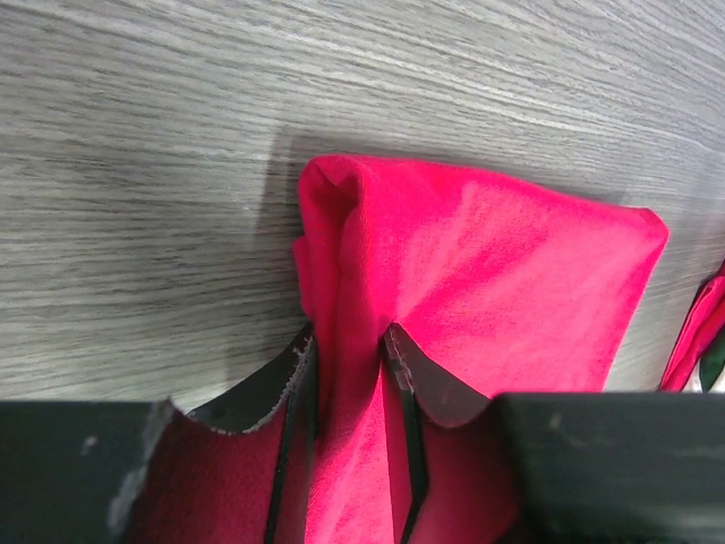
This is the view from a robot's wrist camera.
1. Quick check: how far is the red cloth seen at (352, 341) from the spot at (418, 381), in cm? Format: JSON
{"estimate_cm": 4.4}
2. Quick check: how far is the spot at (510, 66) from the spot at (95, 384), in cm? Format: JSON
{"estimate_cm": 16.5}
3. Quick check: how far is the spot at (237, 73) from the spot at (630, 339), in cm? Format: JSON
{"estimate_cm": 34.5}
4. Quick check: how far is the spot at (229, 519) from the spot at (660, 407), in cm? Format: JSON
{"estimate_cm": 4.4}
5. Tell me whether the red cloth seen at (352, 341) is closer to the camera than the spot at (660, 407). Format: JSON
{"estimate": false}
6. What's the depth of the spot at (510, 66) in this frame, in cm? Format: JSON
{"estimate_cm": 15.6}
